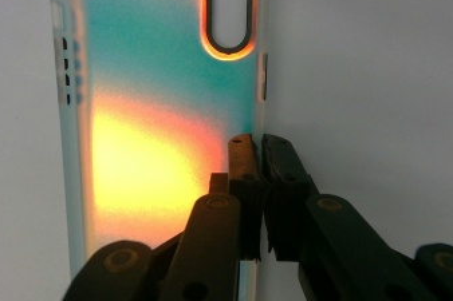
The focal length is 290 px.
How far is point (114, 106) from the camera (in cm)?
11.1
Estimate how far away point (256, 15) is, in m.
0.101
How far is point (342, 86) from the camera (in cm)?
10.2
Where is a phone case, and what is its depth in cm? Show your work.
Location: (161, 91)
Edges: (62, 127), (260, 127)
Size in pixels = 260 - 62 = 198 px
Physical size ≈ 7.8 cm
Distance = focal length * physical size / size in pixels = 290 * 7.8 / 198 = 11.4 cm
